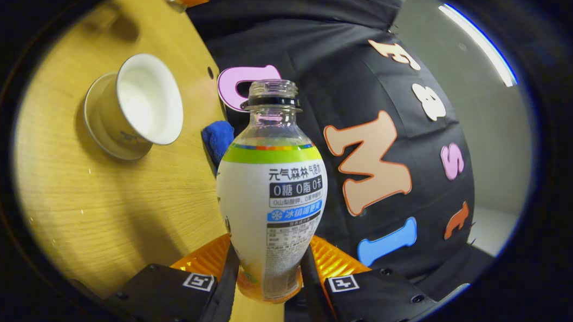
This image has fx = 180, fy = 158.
Comparing the uncapped bottle @ (274, 192) with pixel (333, 210), the nearer to the camera is the uncapped bottle @ (274, 192).
Measured from the camera, pixel (330, 111) is 73.0 centimeters away.
In the real scene, pixel (145, 189) and the uncapped bottle @ (274, 192) are separated by 18.6 centimeters, point to point.
Pixel (280, 183) sits 7.8 centimeters from the camera.
In camera coordinates, pixel (410, 133) has a depth of 70.3 centimeters.
